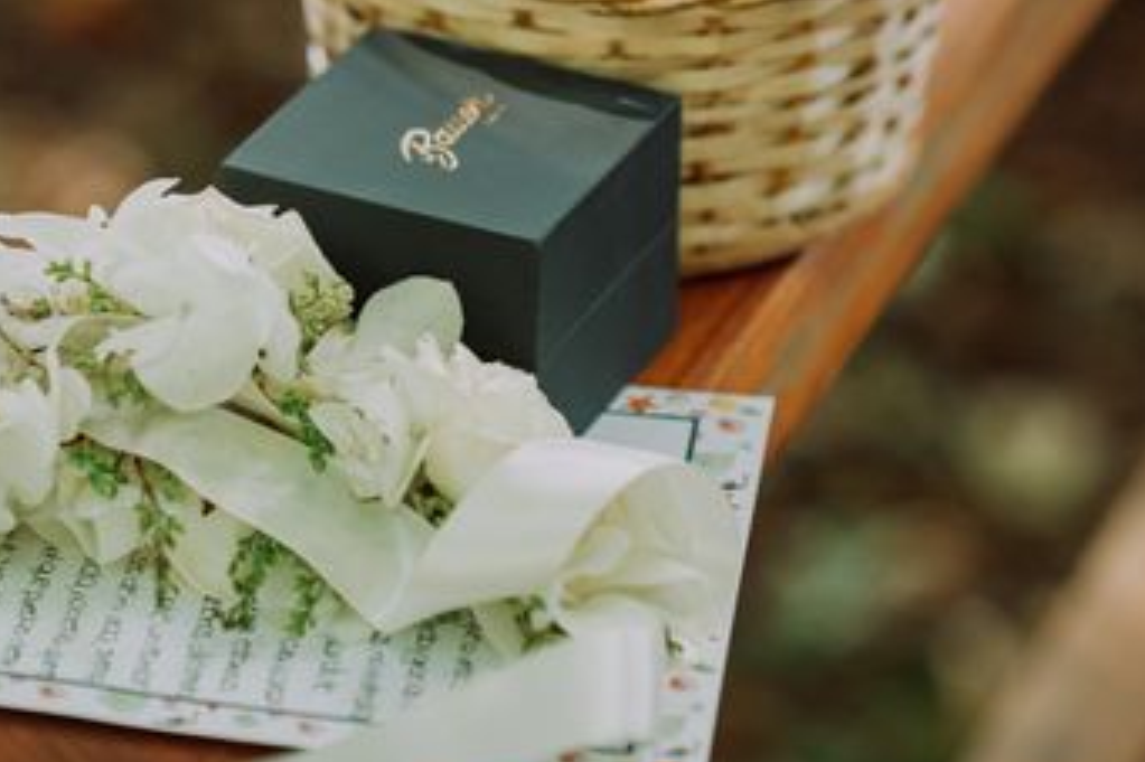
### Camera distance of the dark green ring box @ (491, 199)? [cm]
The dark green ring box @ (491, 199) sits about 81.0 centimeters away.

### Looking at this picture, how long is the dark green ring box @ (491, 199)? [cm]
Looks like 7.8 centimeters.

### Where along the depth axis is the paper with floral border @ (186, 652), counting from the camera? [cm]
I'd say 76.1 centimeters.

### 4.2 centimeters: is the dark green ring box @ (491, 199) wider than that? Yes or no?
Yes.

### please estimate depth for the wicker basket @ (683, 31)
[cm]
Roughly 85.3 centimeters.

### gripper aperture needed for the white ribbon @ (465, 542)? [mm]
Around 30 millimeters across.

